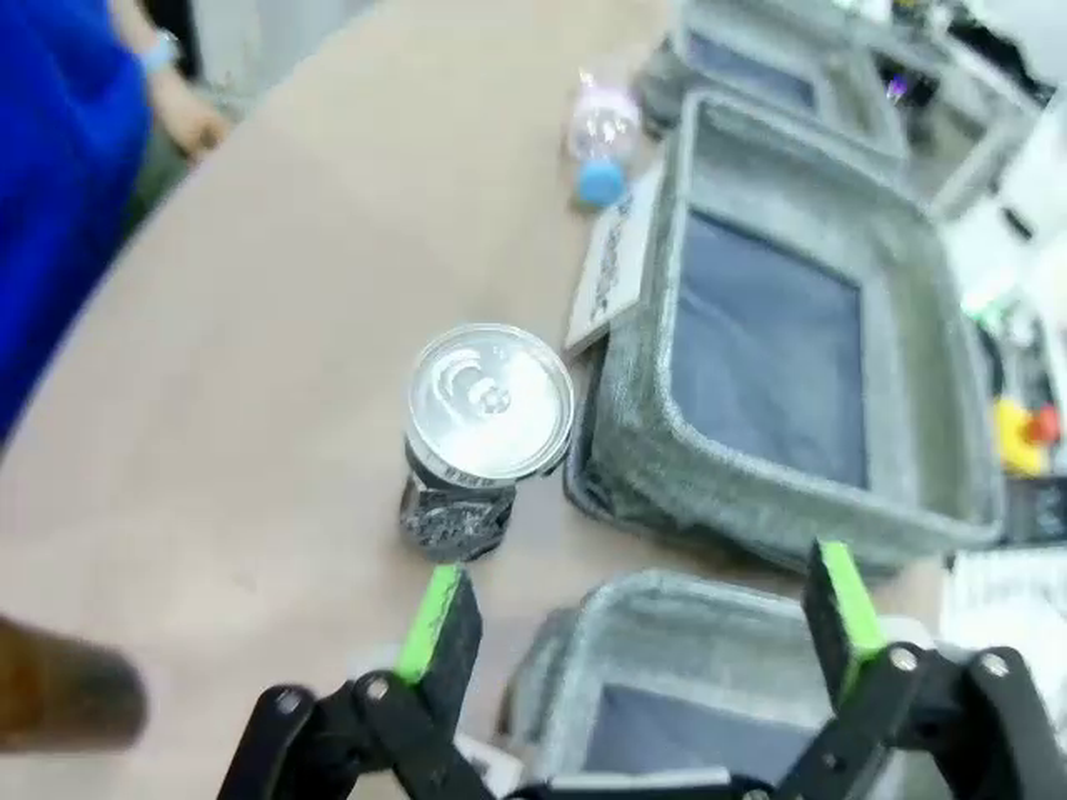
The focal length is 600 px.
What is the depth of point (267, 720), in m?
0.08
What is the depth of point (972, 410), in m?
0.30
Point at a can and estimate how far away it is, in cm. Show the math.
Location: (490, 395)
Opposite edges: (405, 438), (565, 449)
Size in pixels = sqrt((565 - 405)**2 + (449 - 438)**2) = 160 px
True size ~ 5.0 cm
Distance from the camera = focal length * true size / size in pixels = 600 * 5.0 / 160 = 18.8 cm
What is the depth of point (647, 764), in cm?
25.4
